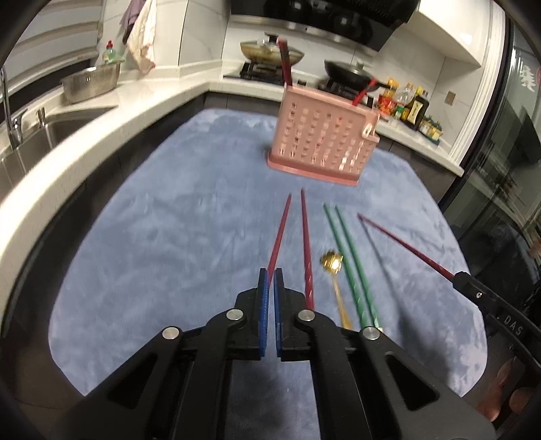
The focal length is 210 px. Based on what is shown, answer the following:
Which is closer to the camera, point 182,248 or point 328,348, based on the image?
point 328,348

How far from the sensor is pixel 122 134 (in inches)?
11.37

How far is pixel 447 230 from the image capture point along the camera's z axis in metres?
0.37

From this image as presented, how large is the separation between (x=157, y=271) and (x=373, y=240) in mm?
297

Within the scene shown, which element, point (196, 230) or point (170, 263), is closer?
point (170, 263)

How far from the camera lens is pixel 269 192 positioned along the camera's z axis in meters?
0.32

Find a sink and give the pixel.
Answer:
[50,131]

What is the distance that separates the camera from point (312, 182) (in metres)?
0.36

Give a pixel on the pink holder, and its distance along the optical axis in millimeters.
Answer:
(321, 142), 321 millimeters

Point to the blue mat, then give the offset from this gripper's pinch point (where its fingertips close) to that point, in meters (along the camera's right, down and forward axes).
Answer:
(151,253), offset (-0.135, 0.004, 0.076)

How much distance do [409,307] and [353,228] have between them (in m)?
0.15

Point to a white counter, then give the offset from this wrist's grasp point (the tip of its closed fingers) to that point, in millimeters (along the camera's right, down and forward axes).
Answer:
[162,102], offset (-258, -314, 256)

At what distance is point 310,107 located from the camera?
0.920ft

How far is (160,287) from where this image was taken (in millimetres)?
184

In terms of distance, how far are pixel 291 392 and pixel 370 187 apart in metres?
0.39

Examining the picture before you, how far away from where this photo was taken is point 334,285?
0.23 metres

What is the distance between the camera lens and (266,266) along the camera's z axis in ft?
0.75

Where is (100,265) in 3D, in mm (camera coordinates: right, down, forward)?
(-198, 53, 178)

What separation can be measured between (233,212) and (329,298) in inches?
6.42

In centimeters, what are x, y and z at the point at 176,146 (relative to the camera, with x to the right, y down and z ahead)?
(-18.5, -14.3, 36.2)

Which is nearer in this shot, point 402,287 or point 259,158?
point 402,287
